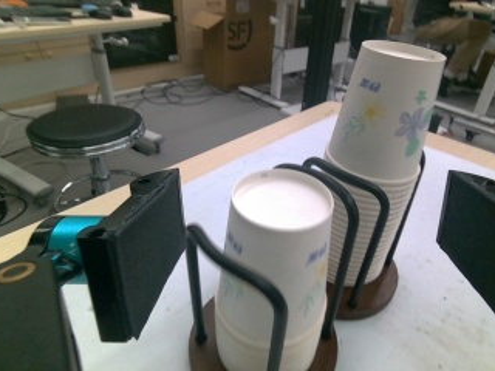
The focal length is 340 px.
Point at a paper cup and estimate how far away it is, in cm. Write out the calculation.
Position in the image: (382, 122)
Endpoints: (345, 99), (429, 121)
Apparent size = sqrt((429 - 345)**2 + (121 - 99)**2) = 87 px
Physical size ~ 5.6 cm
Distance = focal length * physical size / apparent size = 340 * 5.6 / 87 = 21.9 cm
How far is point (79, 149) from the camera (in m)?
0.905
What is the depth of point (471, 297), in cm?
30.4
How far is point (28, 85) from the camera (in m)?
1.448
